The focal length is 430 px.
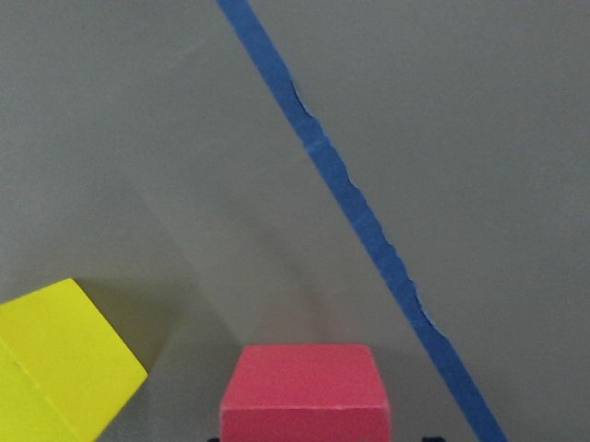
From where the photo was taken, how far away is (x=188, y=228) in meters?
0.17

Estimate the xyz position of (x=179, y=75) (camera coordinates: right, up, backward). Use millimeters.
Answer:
(-45, 57, -165)

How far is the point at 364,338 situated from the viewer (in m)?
0.17

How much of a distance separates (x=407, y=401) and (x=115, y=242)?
134 mm

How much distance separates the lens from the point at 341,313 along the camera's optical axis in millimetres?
171

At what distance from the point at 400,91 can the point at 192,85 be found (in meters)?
0.08

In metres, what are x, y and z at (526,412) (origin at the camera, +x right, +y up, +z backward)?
(0.094, -0.077, -0.172)

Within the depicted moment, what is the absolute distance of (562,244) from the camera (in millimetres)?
167

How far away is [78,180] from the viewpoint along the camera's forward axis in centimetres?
16.9

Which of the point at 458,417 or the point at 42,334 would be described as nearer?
the point at 42,334

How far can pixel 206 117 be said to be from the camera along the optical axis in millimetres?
166

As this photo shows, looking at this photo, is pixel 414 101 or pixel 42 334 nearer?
pixel 42 334

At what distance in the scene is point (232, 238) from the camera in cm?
17.0

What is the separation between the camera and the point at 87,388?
14.0 centimetres

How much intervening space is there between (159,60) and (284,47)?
49 mm

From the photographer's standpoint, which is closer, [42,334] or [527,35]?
[42,334]

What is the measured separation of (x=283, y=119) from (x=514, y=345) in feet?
0.42

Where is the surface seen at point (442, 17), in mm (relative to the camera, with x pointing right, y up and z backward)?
(56, 78, -161)

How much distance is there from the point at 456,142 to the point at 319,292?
79 millimetres

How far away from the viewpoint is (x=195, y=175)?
16.8 cm

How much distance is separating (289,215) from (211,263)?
0.120 ft
